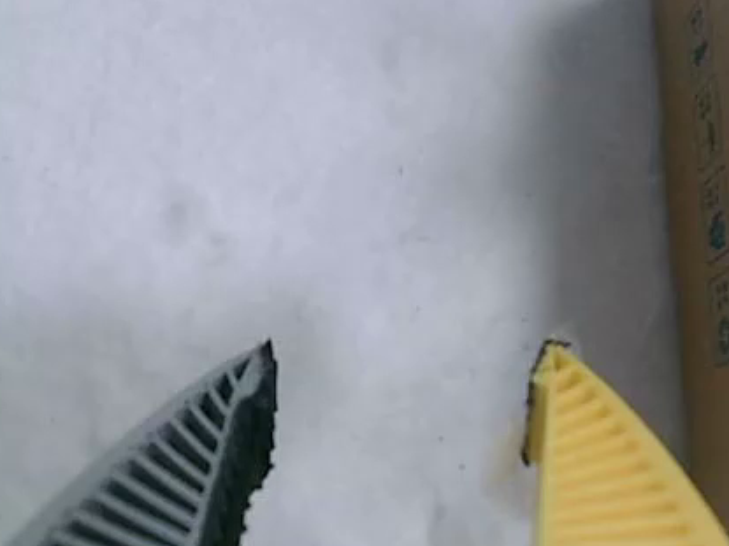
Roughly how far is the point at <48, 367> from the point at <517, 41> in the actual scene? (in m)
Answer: Looks like 0.150 m.
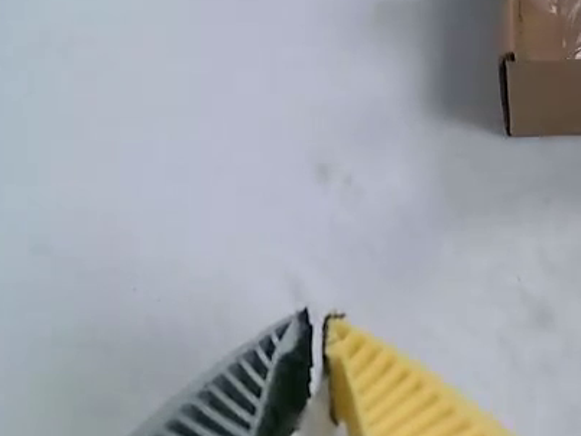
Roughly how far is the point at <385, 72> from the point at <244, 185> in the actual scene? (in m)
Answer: Looks like 0.078 m.
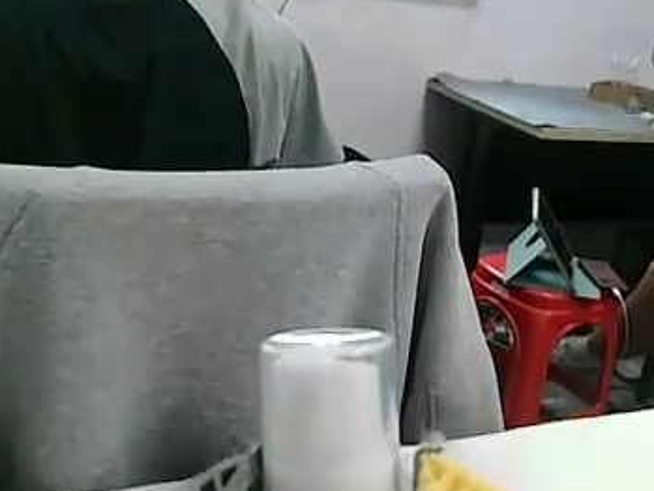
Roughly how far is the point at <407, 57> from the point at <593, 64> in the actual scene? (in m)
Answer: Looks like 0.591 m.
